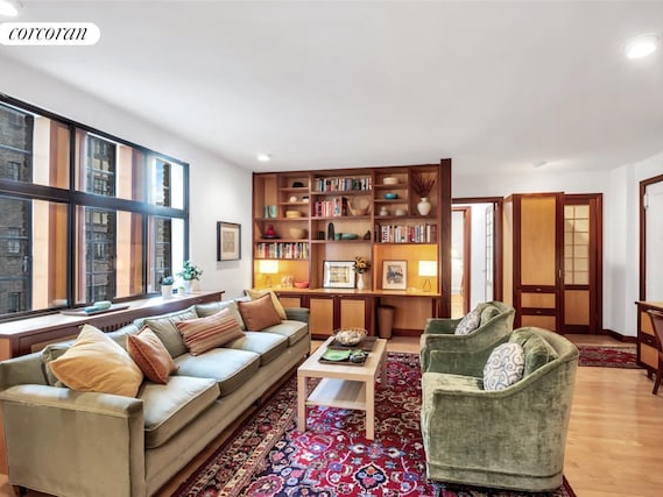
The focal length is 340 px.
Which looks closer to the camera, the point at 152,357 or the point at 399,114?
the point at 152,357

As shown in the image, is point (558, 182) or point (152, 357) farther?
point (558, 182)

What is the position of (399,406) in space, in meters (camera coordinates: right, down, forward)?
(0.58, 1.35, 2.87)

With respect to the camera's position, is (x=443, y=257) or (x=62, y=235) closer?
(x=62, y=235)

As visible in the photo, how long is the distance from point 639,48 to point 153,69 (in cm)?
310

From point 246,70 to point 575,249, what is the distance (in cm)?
559

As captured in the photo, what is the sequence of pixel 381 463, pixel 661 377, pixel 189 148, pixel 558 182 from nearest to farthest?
pixel 381 463 → pixel 661 377 → pixel 189 148 → pixel 558 182

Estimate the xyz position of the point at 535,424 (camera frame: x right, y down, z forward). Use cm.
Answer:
(109, 94, 176)

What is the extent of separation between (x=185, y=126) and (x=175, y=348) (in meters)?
2.21

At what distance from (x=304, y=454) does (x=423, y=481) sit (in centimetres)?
77

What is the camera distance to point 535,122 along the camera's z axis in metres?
3.19

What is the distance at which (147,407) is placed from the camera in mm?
1905

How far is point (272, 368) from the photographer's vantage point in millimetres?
3117

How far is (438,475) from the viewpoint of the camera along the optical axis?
1877 millimetres

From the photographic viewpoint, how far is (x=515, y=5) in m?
1.66

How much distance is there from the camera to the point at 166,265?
155 inches

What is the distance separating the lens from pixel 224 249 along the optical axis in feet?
15.7

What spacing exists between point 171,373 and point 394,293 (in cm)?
315

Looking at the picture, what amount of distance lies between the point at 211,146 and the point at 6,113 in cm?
196

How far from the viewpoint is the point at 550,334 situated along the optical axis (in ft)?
6.96

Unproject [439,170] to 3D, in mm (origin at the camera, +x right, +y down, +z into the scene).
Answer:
(1559, -1120, 4799)

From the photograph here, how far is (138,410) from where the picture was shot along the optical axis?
1.69 meters

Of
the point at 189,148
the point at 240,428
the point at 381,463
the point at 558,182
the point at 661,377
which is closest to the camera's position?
the point at 381,463
